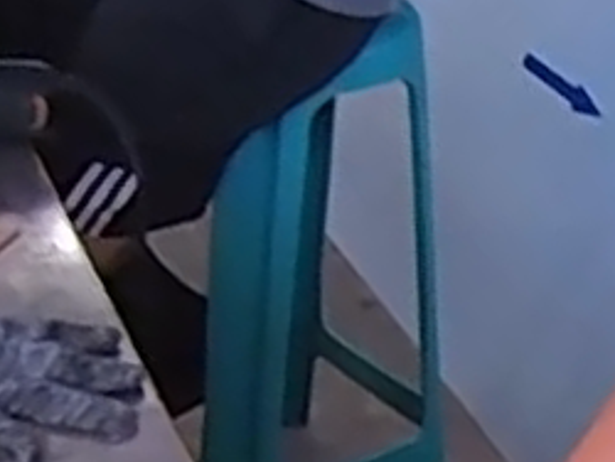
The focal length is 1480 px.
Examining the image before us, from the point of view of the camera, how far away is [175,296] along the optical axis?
5.098ft

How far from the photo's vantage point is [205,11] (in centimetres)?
124.9

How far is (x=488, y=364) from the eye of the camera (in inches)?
83.11

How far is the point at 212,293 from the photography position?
5.244ft

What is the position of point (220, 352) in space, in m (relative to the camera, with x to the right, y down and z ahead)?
(-0.098, 0.137, 1.659)

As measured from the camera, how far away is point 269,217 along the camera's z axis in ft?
5.20

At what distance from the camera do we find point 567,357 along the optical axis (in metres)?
2.21

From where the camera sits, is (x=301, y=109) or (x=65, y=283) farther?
(x=301, y=109)

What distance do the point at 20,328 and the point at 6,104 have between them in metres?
0.28

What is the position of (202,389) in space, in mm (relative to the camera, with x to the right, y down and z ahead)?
(-118, 178, 1658)

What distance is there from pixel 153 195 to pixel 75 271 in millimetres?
479

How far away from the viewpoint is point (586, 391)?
221.9 cm

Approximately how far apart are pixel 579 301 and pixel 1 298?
1523 millimetres

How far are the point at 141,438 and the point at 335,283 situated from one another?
1682 millimetres

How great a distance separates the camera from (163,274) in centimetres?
151.9

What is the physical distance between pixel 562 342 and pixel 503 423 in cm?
17.1

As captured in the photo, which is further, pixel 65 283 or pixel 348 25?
pixel 348 25

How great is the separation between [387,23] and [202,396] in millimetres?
468

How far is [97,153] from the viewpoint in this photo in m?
1.35

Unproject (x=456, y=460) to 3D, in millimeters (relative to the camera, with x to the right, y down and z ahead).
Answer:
(187, 289, 1860)
